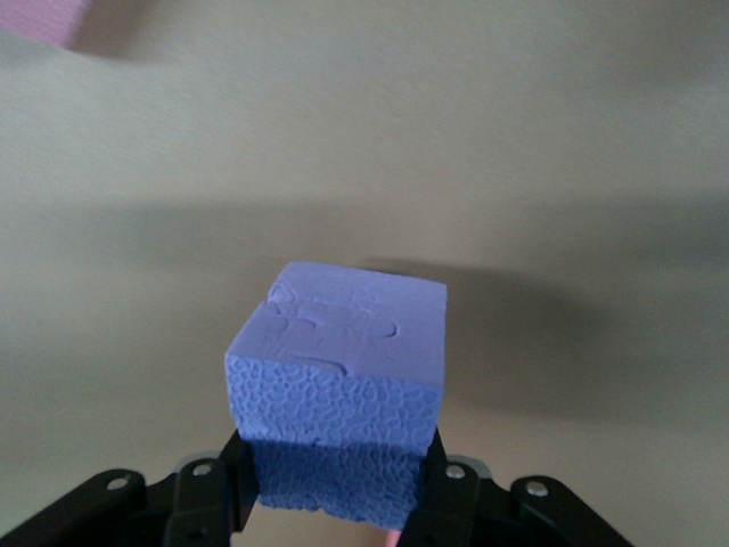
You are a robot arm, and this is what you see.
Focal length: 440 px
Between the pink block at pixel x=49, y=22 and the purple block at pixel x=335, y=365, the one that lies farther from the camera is the pink block.
